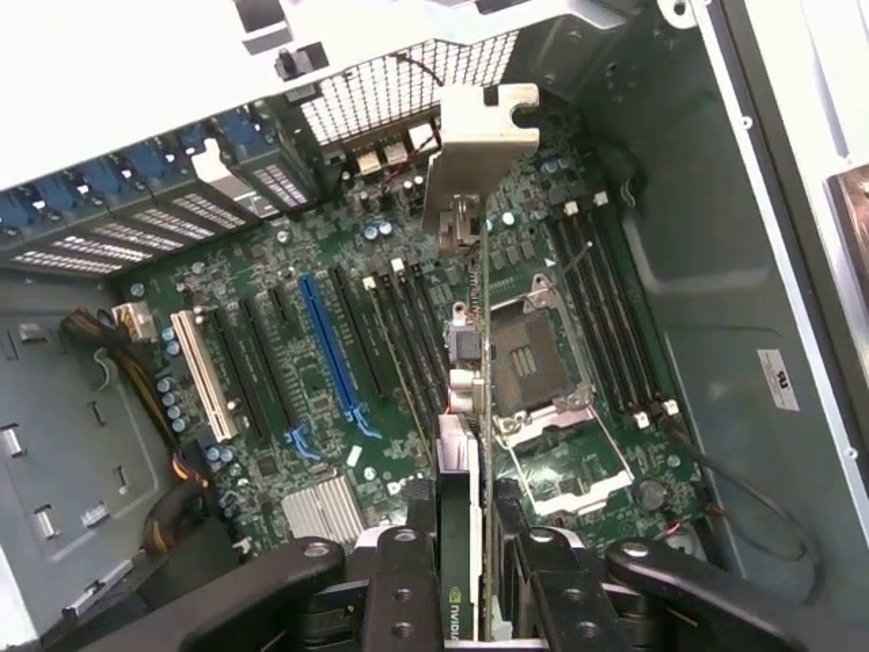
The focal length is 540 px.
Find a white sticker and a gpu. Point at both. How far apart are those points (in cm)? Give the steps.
White sticker: pixel (777, 379), depth ≈ 25.1 cm
Gpu: pixel (458, 537), depth ≈ 13.4 cm
Gap across the image ≈ 15.9 cm
Depth gap = 25.1 - 13.4 = 11.7 cm
Straight-line distance = √(gap across the image² + depth gap²) = √(15.9² + 11.7²) = 19.7 cm
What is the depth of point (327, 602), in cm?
9.4
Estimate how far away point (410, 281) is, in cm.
34.7
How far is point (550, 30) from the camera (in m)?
0.244
